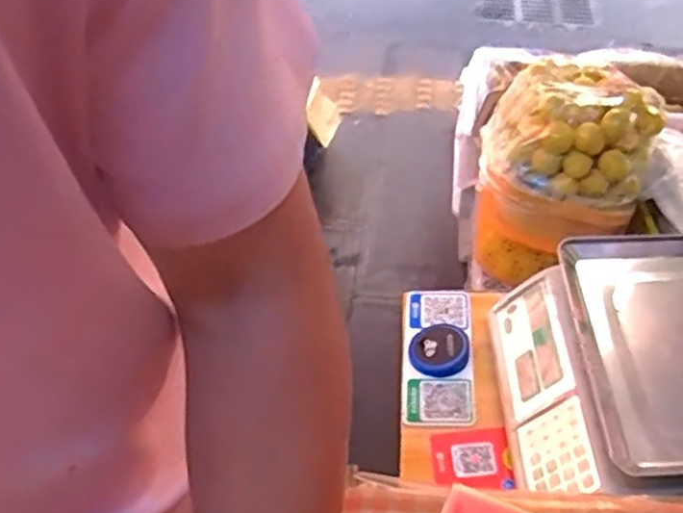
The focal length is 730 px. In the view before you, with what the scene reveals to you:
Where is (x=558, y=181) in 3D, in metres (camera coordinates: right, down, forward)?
(0.386, -0.132, 1.279)

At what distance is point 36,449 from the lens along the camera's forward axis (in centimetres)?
31.0

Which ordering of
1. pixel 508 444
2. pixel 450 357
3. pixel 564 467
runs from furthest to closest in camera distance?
pixel 450 357 → pixel 508 444 → pixel 564 467

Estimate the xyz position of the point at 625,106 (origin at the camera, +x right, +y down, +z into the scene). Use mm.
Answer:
(479, -251, 1214)

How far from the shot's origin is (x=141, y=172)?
27.3cm

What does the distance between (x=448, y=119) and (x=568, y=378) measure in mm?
1975

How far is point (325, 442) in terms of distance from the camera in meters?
0.32

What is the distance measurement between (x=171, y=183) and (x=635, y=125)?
114.8cm

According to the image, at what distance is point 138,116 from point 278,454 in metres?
0.15

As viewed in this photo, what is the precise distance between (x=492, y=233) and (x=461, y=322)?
1.524ft

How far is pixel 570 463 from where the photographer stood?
0.70 meters

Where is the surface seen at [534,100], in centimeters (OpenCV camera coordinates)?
(35.1, -27.8, 132.6)

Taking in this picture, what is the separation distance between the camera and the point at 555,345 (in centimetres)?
81.9

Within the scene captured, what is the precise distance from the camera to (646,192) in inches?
51.67

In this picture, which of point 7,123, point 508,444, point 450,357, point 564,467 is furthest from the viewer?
point 450,357

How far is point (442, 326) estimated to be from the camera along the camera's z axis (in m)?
0.94

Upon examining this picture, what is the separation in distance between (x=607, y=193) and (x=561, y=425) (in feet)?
2.21

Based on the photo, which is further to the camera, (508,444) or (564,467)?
(508,444)

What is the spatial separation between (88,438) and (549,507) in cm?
38.3

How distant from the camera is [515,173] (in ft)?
4.23

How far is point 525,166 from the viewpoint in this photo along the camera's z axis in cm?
129.3

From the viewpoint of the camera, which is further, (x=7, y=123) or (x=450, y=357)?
(x=450, y=357)
